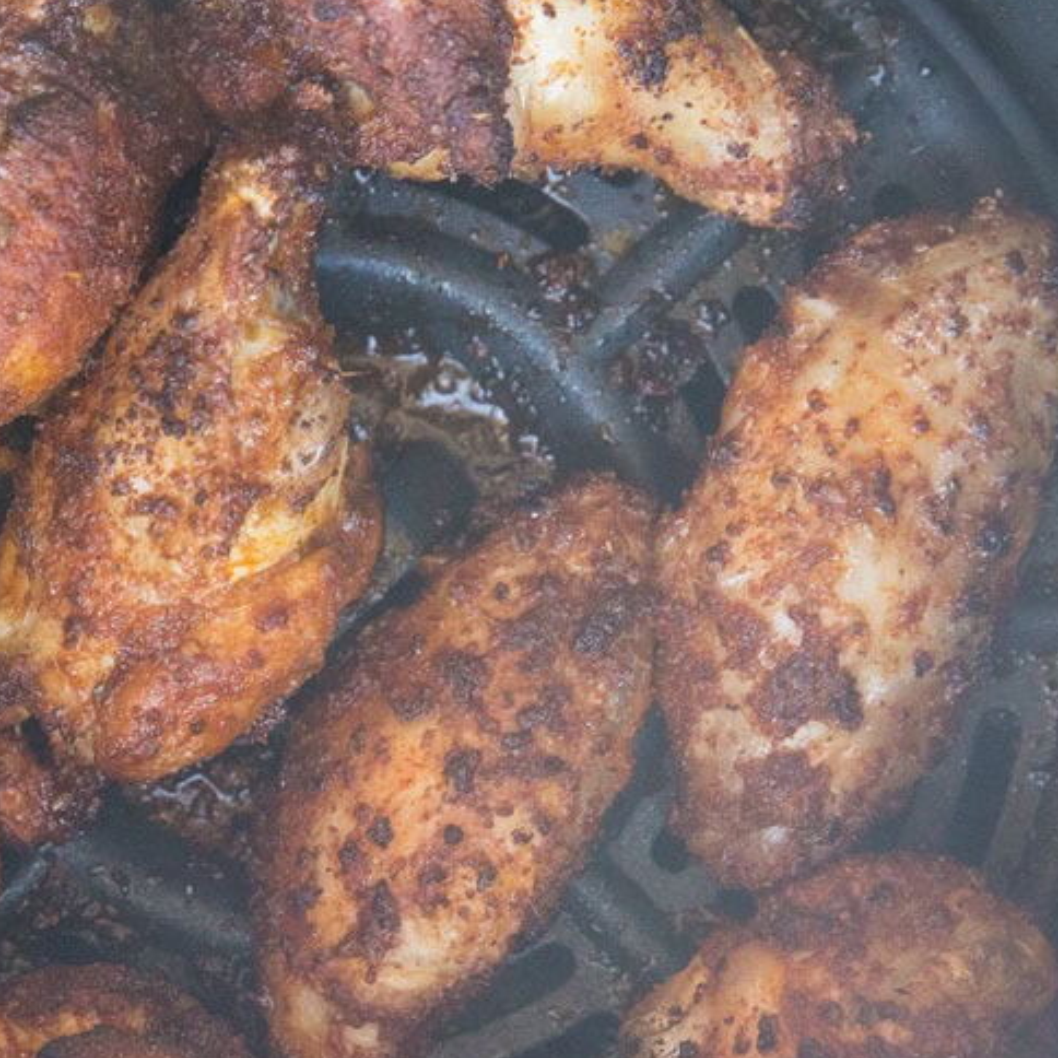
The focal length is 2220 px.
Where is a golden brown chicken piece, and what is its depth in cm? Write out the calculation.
Pixel: (860, 532)
Edge pixels: (724, 877), (986, 202)
Apparent span = √((986 - 724)² + (877 - 202)²) = 724 px
Real span ≈ 8.2 cm
Depth = focal length × real span / apparent span = 2220 × 8.2 / 724 = 25.1 cm
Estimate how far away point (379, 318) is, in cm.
28.2
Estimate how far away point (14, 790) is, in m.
0.266
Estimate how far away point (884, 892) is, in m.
0.253
